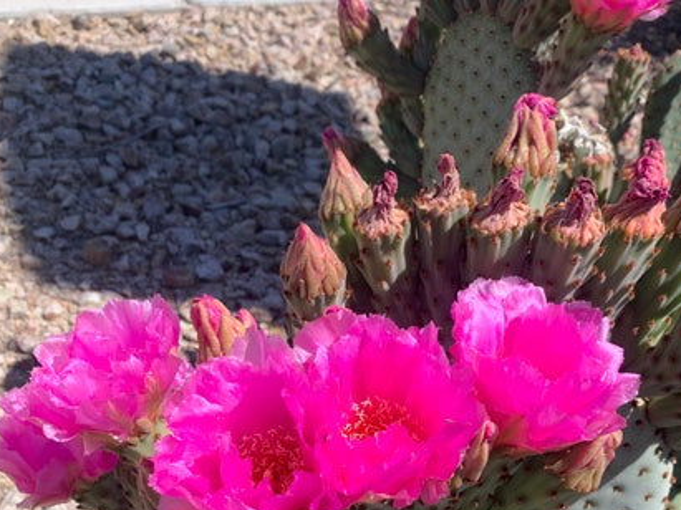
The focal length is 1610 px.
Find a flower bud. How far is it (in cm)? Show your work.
Pixel: (312, 275)
Endpoints: (305, 224), (315, 318)
Size in the image = √((315 − 305)² + (318 − 224)²) = 95 px
Actual size ≈ 3.4 cm
Distance from the camera = focal length × actual size / size in the image = 1610 × 3.4 / 95 = 57.6 cm
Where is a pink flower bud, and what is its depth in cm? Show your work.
Pixel: (642, 194)
Endpoints: (632, 235), (656, 141)
Size in the image = √((656 − 632)² + (235 − 141)²) = 97 px
Actual size ≈ 3.5 cm
Distance from the camera = focal length × actual size / size in the image = 1610 × 3.5 / 97 = 58.1 cm
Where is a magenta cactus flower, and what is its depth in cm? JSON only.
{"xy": [242, 456], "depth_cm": 50.6}
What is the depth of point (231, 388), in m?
0.510
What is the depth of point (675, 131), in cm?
101.0
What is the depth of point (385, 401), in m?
0.514
